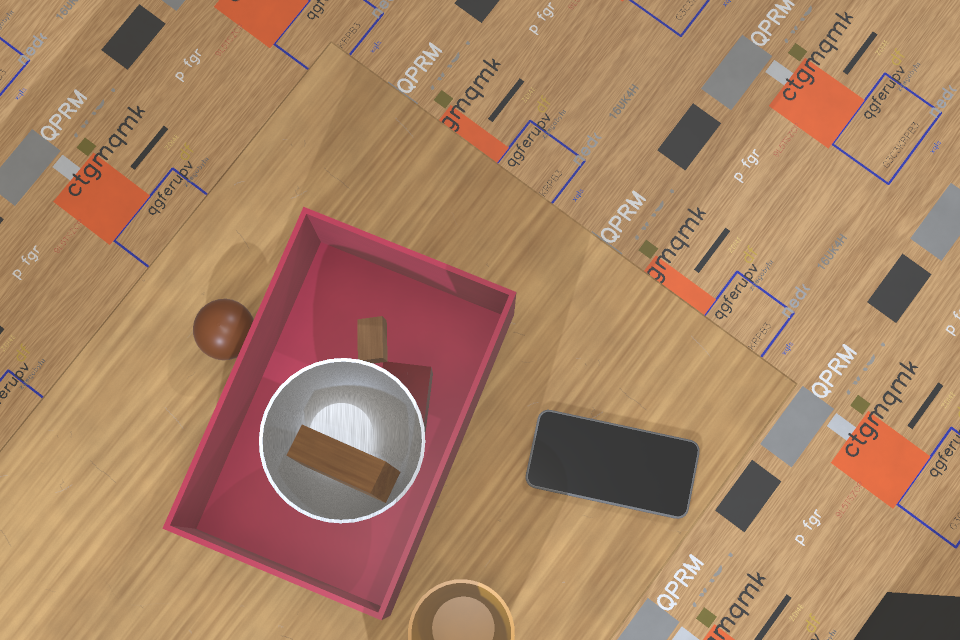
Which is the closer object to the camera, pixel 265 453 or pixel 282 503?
pixel 265 453

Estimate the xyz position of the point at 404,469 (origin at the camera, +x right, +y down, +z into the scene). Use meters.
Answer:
(-0.066, 0.131, 1.326)

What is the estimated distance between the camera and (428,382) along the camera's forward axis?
4.467ft

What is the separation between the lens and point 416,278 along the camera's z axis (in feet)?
4.639

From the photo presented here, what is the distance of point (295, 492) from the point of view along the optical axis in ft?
4.313

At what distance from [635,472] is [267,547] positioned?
0.344 m

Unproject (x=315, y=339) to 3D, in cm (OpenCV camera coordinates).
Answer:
(-15.4, 1.8, 141.7)

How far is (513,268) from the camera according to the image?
1.430 m

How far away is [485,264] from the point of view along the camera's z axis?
1430 millimetres

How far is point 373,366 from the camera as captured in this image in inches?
51.19

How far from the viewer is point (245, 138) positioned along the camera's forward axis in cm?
229.4

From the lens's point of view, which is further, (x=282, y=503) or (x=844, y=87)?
(x=844, y=87)

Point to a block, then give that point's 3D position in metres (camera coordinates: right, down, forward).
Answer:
(343, 463), at (-0.116, 0.122, 1.284)

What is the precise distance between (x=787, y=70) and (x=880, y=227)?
0.278m

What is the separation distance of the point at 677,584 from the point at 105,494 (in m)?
1.032

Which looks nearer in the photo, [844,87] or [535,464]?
[535,464]

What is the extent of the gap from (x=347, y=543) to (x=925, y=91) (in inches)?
52.51

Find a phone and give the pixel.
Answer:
(612,464)

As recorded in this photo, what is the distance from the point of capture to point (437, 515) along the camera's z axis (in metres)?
1.393
